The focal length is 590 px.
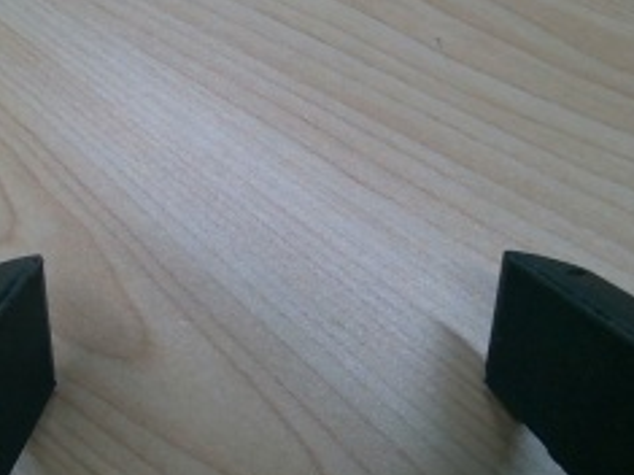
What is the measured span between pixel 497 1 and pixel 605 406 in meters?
0.12

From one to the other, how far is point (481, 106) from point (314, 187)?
4.6cm

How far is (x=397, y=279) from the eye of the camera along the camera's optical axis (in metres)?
0.12

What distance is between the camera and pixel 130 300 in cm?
10.6

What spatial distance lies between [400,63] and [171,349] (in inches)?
3.46

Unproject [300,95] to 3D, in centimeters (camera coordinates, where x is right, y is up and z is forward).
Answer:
(-0.4, 3.3, 13.7)

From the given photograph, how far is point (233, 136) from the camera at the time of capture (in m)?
0.13

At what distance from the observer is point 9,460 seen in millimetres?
68

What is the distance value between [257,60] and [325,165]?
0.111ft

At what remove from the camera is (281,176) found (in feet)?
0.41

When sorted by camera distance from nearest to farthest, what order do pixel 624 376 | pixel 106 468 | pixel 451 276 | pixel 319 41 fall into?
pixel 624 376 < pixel 106 468 < pixel 451 276 < pixel 319 41

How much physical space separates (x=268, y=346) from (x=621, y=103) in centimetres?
10.2

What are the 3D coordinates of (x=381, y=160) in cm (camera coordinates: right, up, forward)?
(1.3, 1.6, 13.0)

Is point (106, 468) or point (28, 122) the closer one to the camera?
point (106, 468)

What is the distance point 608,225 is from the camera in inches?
5.09

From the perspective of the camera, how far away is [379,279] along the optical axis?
115 mm

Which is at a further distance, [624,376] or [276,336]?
[276,336]

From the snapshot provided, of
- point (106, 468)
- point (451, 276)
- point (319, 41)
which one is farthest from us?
point (319, 41)

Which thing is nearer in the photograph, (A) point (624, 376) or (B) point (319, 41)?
(A) point (624, 376)

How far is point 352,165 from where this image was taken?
0.421 feet

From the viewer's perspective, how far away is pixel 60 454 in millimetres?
91

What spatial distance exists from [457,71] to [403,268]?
0.06 meters

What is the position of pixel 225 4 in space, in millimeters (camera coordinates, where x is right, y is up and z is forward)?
(-24, 60, 149)
